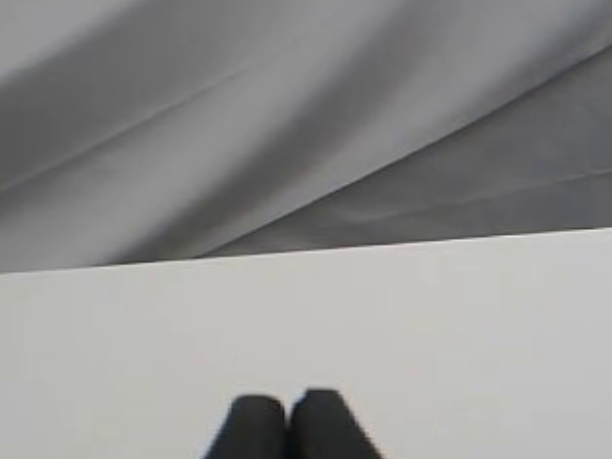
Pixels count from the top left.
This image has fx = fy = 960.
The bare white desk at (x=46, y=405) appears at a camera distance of 51.8cm.
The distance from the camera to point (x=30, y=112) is 114.5cm.
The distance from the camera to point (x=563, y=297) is 54.9cm.
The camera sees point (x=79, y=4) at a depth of 109.6cm.
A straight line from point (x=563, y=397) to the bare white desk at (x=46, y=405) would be 26.9cm long.
